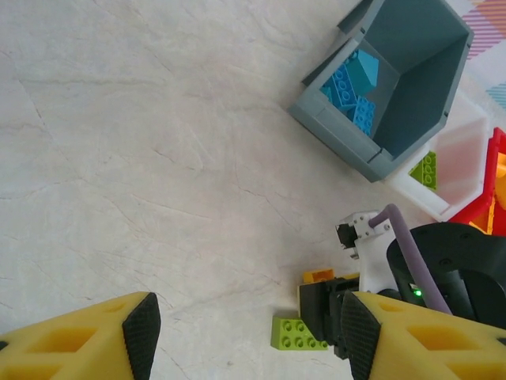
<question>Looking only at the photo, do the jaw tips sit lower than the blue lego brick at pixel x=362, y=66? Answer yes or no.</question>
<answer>Yes.</answer>
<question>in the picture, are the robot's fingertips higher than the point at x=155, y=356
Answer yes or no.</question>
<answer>Yes.</answer>
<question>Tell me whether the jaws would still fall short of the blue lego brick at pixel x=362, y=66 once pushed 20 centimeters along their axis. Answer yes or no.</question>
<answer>Yes.</answer>
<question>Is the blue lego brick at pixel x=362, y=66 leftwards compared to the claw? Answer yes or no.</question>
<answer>No.</answer>
